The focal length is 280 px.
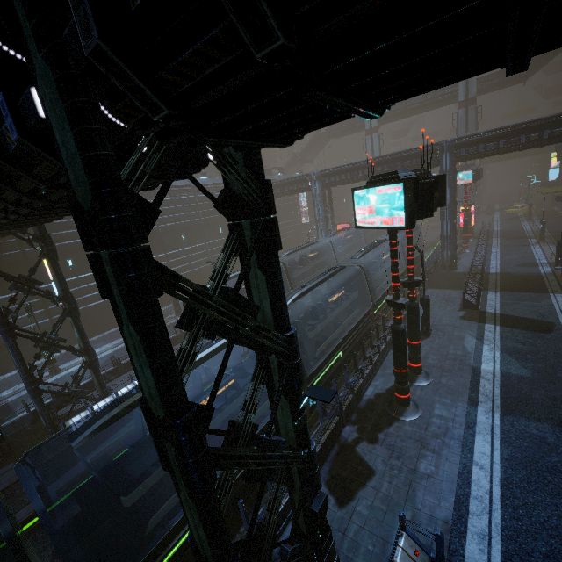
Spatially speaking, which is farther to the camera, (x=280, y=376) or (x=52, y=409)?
(x=52, y=409)

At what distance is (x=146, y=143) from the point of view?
161 inches

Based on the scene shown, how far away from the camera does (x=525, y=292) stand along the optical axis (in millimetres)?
20703

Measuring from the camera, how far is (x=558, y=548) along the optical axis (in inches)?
274

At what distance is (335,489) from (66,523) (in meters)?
7.71

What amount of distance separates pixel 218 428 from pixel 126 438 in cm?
367

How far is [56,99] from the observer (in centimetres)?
295

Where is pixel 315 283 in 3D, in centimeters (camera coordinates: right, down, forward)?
(178, 11, 1438)

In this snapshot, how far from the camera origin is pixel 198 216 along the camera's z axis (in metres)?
36.0

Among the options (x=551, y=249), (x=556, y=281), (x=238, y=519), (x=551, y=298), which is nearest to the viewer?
(x=238, y=519)

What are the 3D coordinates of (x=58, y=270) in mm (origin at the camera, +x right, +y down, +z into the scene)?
(-10812, -490, 13648)

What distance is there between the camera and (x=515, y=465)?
9.02m

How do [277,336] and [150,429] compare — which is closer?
[150,429]

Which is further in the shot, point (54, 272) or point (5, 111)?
point (54, 272)

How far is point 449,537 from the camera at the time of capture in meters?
7.53

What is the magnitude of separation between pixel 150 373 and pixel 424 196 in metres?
8.76

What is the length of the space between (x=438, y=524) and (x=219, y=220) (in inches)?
1445

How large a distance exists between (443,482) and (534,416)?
492cm

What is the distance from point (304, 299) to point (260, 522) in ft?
59.0

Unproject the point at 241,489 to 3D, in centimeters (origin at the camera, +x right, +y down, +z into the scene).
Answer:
(-127, 664, 895)

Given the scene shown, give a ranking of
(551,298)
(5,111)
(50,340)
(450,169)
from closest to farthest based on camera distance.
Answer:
(5,111)
(50,340)
(551,298)
(450,169)

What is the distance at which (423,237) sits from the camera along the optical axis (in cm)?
5166

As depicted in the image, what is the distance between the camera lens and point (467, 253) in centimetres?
3312
